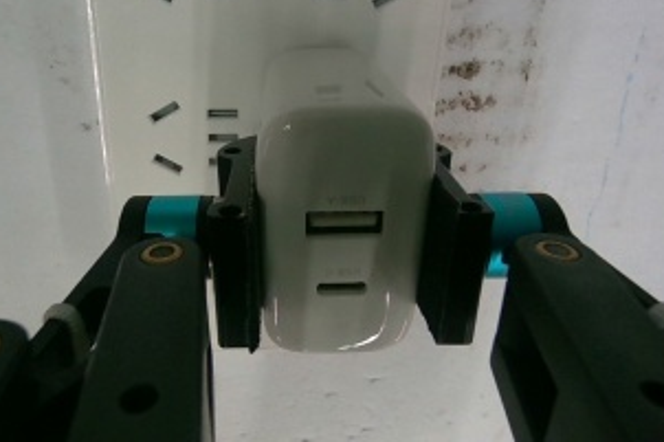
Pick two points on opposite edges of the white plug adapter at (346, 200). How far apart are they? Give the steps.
Physical size ~ 3.0 cm
Opposite edges: (262, 200), (427, 200)
Apparent size = 427 - 262 = 165 px
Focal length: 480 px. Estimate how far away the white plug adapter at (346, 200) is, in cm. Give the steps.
Distance = focal length * physical size / apparent size = 480 * 3.0 / 165 = 8.7 cm
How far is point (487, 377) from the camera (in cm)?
20.7
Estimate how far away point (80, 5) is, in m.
0.133
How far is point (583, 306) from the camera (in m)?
0.062
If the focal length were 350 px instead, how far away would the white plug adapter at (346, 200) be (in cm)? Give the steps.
Distance = focal length * physical size / apparent size = 350 * 3.0 / 165 = 6.4 cm
